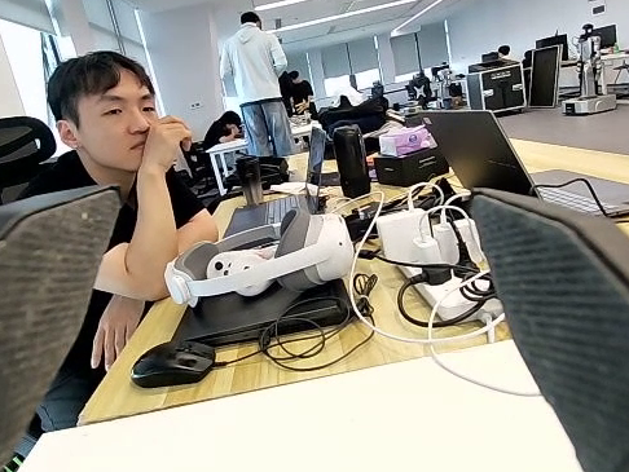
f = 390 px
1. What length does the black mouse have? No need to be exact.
10cm.
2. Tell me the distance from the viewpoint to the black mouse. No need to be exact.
48cm.
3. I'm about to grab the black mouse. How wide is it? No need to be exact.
5cm.
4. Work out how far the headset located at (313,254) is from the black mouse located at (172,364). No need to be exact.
23cm.
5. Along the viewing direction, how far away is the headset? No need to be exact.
55cm.
